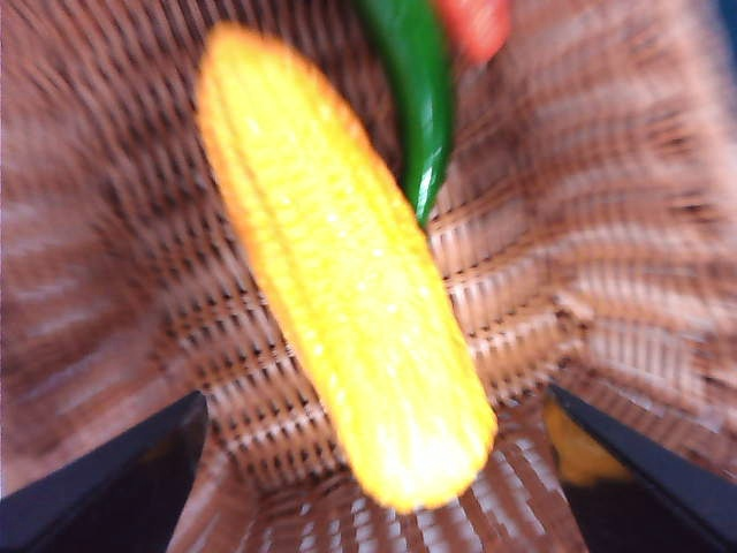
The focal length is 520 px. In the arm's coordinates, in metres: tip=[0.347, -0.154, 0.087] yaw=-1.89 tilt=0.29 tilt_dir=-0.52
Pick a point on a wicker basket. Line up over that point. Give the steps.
Wicker basket: at (584, 236)
Spot straight below the gripper: (380, 399)
Offset right in the picture ≈ 0.067 m
Offset up in the picture ≈ 0.038 m
Picture right, in the arm's axes = (cos(yaw), sin(yaw)) = (cos(-1.89), sin(-1.89)) = (-0.314, -0.949)
Picture up, in the arm's axes = (-sin(yaw), cos(yaw)) = (0.949, -0.314)
Move = offset right × picture right + offset up × picture up = 0.067 × (-0.314, -0.949) + 0.038 × (0.949, -0.314) = (0.015, -0.076) m
New position = tip + move = (0.347, -0.154) + (0.015, -0.076) = (0.362, -0.230) m
Length of the move = √(0.015² + (-0.076)²) = 0.077 m
Already lined up (within 0.02 m)? 0.077 ≥ 0.02, so no
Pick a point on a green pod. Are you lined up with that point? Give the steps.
Green pod: at (405, 29)
Spot straight below the gripper: (380, 399)
Offset right in the picture ≈ 0.009 m
Offset up in the picture ≈ 0.094 m
Picture right, in the arm's axes = (cos(yaw), sin(yaw)) = (cos(-1.89), sin(-1.89)) = (-0.314, -0.949)
Picture up, in the arm's axes = (-sin(yaw), cos(yaw)) = (0.949, -0.314)
Move = offset right × picture right + offset up × picture up = 0.009 × (-0.314, -0.949) + 0.094 × (0.949, -0.314) = (0.086, -0.038) m
New position = tip + move = (0.347, -0.154) + (0.086, -0.038) = (0.433, -0.192) m
Length of the move = √(0.086² + (-0.038)²) = 0.094 m
Lined up (within 0.02 m)? 0.094 ≥ 0.02, so no
